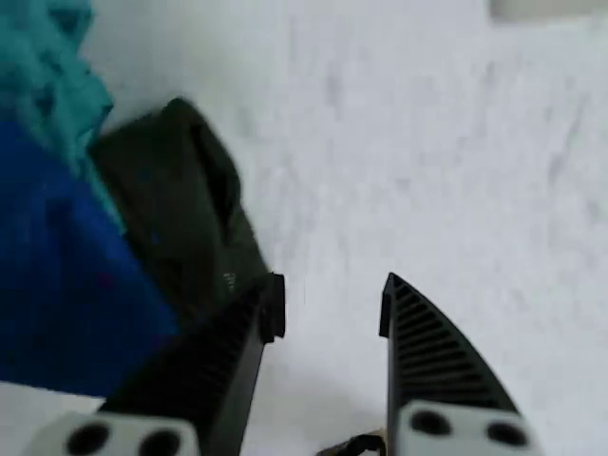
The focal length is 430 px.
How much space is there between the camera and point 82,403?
0.25 m

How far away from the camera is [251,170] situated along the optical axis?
18.1cm

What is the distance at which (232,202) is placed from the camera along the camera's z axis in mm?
169

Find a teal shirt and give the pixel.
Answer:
(52,66)

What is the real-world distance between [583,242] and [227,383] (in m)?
0.19

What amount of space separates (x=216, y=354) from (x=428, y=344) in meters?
0.05

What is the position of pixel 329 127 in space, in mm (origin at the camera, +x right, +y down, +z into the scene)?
(10, -41, 174)

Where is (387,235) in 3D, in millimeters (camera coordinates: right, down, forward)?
(39, 3, 198)

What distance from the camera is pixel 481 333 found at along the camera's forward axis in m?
0.23

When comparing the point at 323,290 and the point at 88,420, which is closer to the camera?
the point at 88,420

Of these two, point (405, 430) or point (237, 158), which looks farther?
point (237, 158)

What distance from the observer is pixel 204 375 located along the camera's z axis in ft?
0.30

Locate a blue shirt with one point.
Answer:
(58, 276)

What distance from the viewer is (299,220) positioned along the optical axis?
19.3 centimetres

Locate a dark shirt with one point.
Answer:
(180,209)

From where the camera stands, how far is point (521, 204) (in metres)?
0.19

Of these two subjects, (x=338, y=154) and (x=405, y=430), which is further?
(x=338, y=154)

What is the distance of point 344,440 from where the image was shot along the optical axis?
26.6cm

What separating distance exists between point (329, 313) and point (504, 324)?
0.09 meters

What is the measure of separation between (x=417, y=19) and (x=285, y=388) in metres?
0.20
